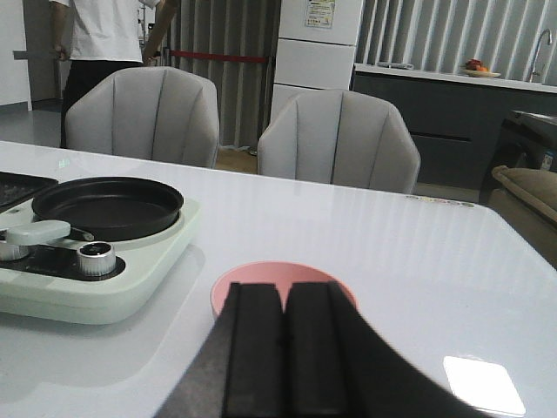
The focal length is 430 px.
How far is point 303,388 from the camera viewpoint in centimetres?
7.6

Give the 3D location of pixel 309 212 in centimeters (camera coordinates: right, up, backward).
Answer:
(5.8, -2.3, -75.2)

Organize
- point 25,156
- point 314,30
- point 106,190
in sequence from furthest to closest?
1. point 314,30
2. point 25,156
3. point 106,190

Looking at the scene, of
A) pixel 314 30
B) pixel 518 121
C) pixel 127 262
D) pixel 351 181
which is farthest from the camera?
pixel 314 30

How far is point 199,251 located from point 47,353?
23.1cm

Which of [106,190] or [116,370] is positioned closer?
[116,370]

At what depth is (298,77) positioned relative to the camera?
10.573 ft

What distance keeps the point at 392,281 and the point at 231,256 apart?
0.21 m

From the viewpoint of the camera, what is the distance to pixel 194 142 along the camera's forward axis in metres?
1.32

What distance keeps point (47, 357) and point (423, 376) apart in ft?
1.26

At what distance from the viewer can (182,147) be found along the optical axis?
53.71 inches

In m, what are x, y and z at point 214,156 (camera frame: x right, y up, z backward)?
(-0.184, 0.127, -1.278)

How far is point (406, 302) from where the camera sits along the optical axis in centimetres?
50.8

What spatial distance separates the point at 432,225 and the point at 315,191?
0.763 ft

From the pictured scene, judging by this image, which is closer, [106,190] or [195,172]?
[106,190]

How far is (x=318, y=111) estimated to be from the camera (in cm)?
133.7

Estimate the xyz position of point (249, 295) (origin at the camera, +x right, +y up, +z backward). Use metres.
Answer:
(-0.007, -0.024, -0.105)

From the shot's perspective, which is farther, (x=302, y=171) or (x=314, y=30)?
(x=314, y=30)

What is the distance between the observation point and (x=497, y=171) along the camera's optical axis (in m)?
1.62

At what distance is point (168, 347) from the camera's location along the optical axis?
1.296 feet

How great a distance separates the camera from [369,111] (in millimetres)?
1319

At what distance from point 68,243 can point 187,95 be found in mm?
1002

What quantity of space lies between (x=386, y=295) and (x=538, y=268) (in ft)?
0.90
